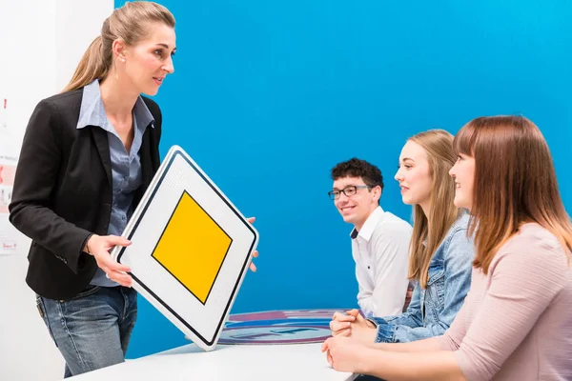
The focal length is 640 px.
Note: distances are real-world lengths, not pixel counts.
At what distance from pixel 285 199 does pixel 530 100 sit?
4.10 ft

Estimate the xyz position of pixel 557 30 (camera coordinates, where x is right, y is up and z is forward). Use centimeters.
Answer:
(123, 73, 289)

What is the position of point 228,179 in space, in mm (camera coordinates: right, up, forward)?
(-301, 57, 3326)

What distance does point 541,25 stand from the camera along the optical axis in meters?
2.91

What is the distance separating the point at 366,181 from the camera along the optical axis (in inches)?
112

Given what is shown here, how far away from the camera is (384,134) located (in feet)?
10.2

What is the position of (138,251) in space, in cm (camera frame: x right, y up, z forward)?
(-36, -15, 157)

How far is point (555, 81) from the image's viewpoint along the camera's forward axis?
2877 millimetres

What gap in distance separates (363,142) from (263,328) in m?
1.19

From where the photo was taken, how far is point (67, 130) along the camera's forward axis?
1642 mm

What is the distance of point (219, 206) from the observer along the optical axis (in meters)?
1.90

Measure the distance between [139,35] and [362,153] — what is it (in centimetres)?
160

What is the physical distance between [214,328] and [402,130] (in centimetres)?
166

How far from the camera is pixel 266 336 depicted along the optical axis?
2027 mm

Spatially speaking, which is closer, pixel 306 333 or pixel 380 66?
pixel 306 333

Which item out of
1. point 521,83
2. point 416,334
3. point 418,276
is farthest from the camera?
point 521,83

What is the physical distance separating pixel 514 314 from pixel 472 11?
218 centimetres

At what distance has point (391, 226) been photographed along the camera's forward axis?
2.61 m

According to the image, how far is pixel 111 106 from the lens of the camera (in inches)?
69.7

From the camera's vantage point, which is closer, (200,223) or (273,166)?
(200,223)

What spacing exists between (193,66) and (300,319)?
1.55 meters

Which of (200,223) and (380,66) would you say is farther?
(380,66)

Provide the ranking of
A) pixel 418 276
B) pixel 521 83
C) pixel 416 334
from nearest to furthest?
pixel 416 334 → pixel 418 276 → pixel 521 83
